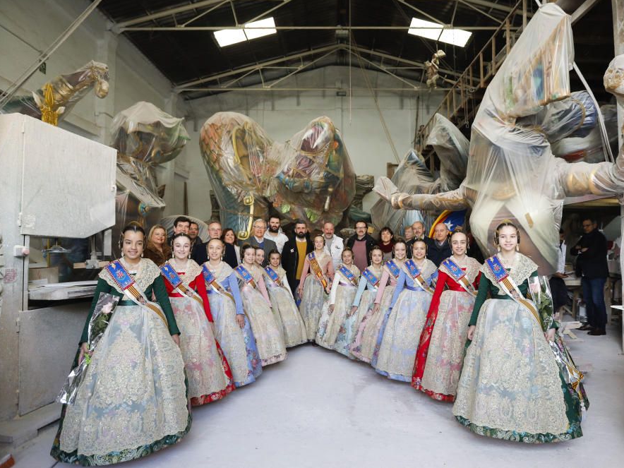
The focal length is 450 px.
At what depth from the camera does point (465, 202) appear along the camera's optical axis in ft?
16.9

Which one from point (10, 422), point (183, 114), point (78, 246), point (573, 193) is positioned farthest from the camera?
point (183, 114)

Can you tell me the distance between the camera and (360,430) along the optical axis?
10.4 feet

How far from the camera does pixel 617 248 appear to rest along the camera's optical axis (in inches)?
270

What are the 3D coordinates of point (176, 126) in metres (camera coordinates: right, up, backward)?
(-2.40, 1.91, -8.00)

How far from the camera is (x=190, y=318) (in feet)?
11.4

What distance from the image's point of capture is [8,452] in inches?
112

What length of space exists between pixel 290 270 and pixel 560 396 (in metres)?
3.86

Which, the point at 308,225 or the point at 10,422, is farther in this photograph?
the point at 308,225

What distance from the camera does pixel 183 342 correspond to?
135 inches

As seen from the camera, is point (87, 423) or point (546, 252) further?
point (546, 252)

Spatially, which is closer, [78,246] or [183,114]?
[78,246]

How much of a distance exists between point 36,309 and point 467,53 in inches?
449

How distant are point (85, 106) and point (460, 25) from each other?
28.1ft

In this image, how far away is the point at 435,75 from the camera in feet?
29.1

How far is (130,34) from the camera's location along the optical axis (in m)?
10.8

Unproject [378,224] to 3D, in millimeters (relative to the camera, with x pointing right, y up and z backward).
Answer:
(1513, 207, -10042)

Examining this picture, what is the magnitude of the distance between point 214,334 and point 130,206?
367cm

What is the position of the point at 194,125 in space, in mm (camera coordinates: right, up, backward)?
(-3863, 3580, -14798)

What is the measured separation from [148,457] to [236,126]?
6831mm

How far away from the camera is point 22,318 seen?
321 centimetres

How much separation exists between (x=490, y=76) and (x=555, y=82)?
4409 mm

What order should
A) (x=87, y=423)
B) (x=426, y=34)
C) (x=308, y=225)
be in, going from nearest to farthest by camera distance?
(x=87, y=423) → (x=308, y=225) → (x=426, y=34)
